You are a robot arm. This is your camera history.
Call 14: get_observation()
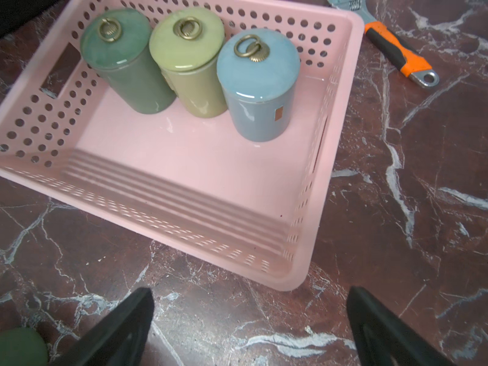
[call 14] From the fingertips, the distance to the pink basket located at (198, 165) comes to 7.8 inches.
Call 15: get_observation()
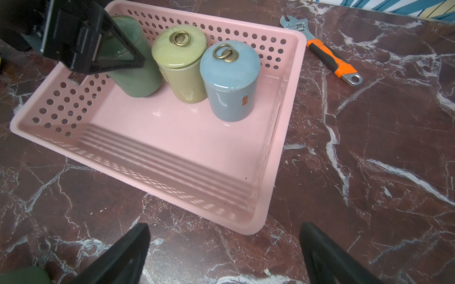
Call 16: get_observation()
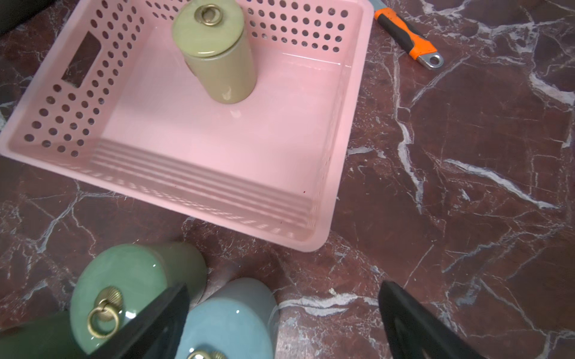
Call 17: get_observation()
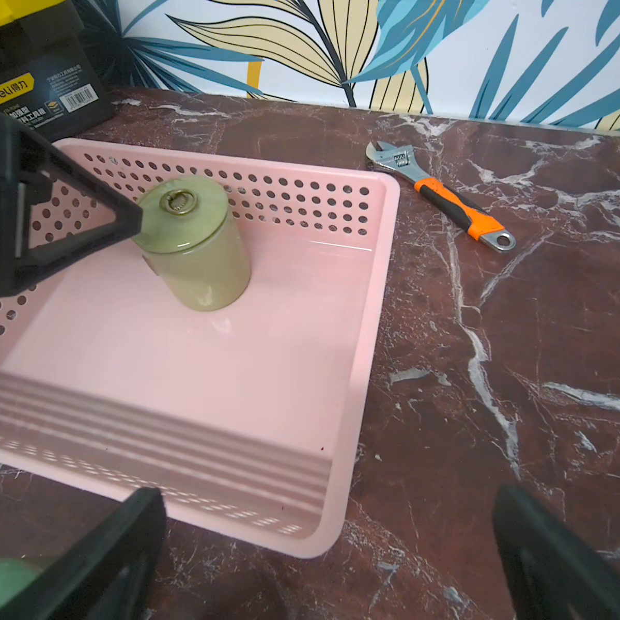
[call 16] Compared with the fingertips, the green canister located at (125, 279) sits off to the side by 4.9 inches to the left.
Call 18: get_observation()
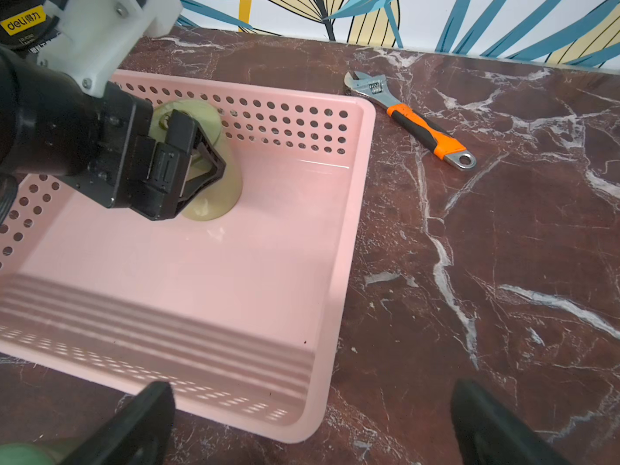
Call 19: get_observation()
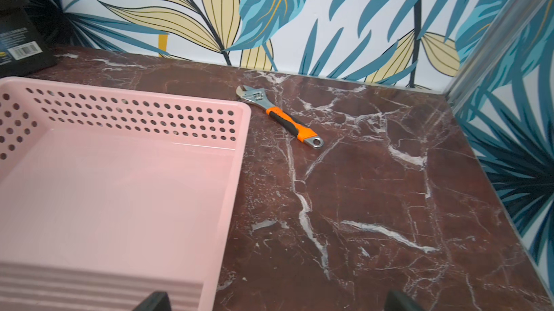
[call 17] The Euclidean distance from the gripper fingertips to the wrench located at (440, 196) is 13.4 inches.
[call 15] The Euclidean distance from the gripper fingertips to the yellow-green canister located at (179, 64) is 7.8 inches.
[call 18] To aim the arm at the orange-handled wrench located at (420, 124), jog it 5.0 inches to the right and 1.3 inches up.
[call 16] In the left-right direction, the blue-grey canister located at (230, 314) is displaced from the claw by 1.6 inches to the left.
